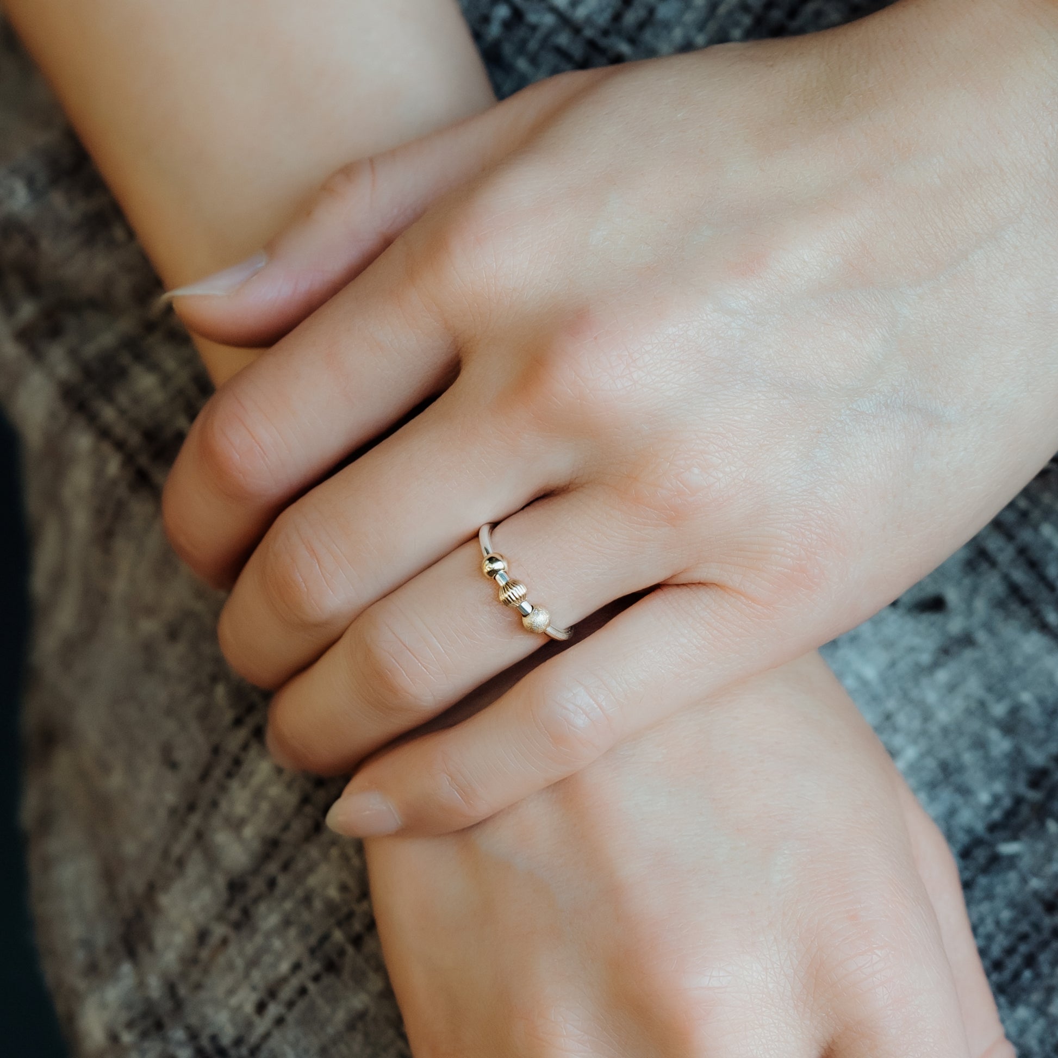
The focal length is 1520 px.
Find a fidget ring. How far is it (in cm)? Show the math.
Position in the image: (515, 590)
Edges: (477, 534), (552, 638)
Span in the image = sqrt((552 - 477)^2 + (638 - 534)^2) = 128 px
Physical span ≈ 1.8 cm
Distance from the camera = focal length * physical span / span in the image = 1520 * 1.8 / 128 = 21.4 cm
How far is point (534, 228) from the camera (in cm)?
21.3
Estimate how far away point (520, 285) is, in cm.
21.3
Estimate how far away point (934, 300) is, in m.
0.216
